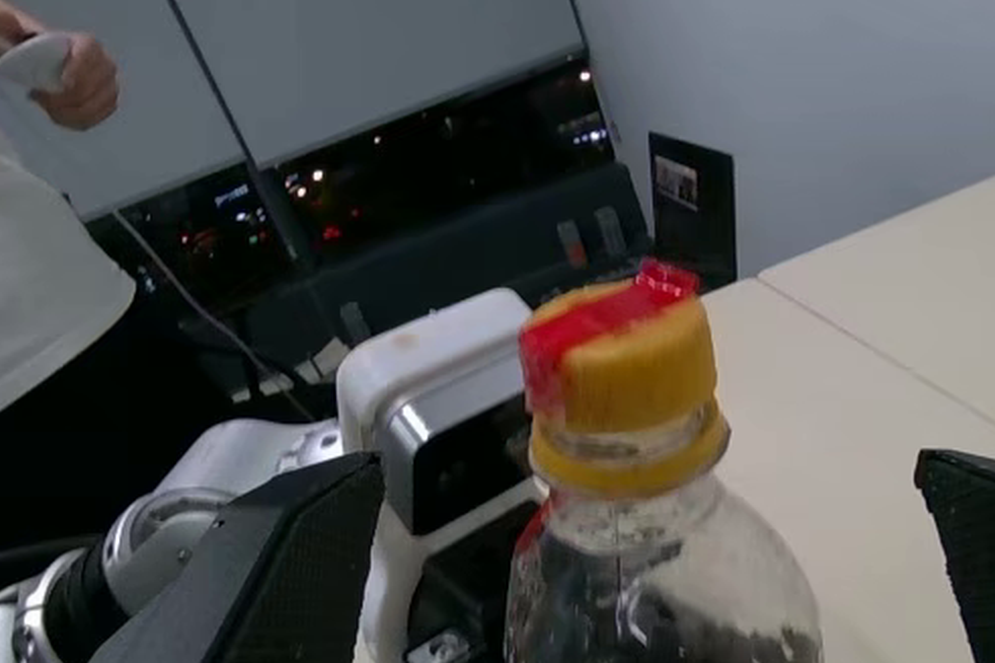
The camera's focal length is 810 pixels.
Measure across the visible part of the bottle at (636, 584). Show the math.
True span ≈ 4.8 cm
Endpoints: (508, 598), (797, 567)
Apparent span = √((797 − 508)² + (598 − 567)²) = 291 px
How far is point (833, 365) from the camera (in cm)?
53.3
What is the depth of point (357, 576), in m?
0.09
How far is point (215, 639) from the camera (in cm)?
6.1
